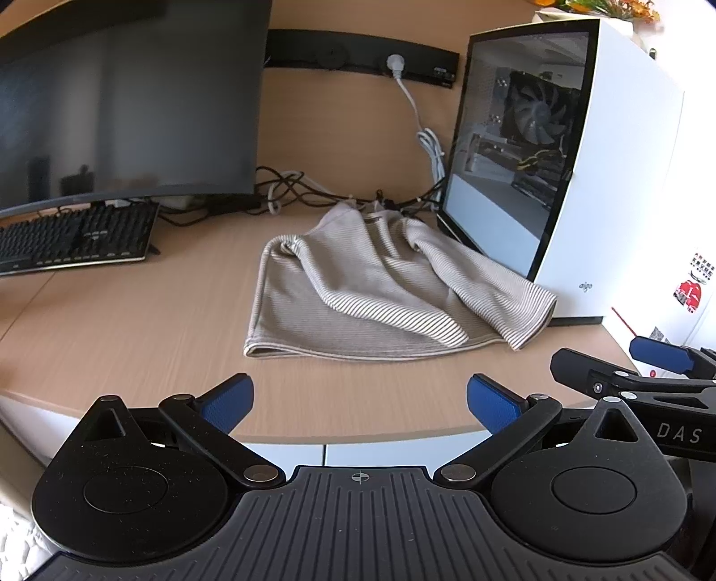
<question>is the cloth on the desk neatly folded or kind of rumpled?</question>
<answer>it's rumpled, with loose folds across it.</answer>
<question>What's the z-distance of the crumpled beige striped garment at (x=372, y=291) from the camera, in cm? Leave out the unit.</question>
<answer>43.1</answer>
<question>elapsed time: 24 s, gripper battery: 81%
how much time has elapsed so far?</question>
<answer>24 seconds</answer>
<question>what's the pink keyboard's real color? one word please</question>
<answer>black</answer>
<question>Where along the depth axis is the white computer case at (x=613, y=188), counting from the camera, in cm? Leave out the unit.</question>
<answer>30.8</answer>
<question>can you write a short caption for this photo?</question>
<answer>a robot gripper faces a wooden desk with a monitor, a computer tower and a striped cloth.</answer>
